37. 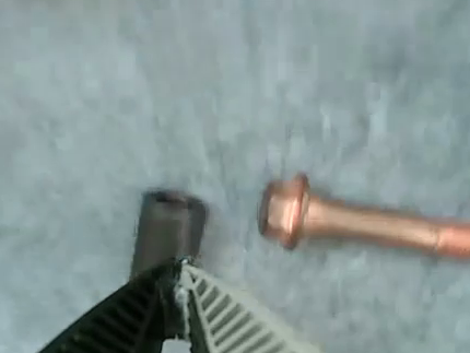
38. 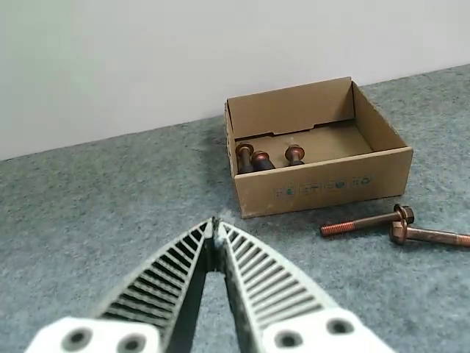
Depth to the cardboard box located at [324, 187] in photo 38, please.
That's 294mm.

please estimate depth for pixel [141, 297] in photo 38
Roughly 89mm.

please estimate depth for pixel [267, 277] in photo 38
Around 97mm.

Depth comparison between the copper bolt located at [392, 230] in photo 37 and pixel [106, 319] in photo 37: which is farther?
The copper bolt located at [392, 230] in photo 37 lies farther out.

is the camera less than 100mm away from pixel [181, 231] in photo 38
No

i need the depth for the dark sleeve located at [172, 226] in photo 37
It's roughly 131mm from the lens.

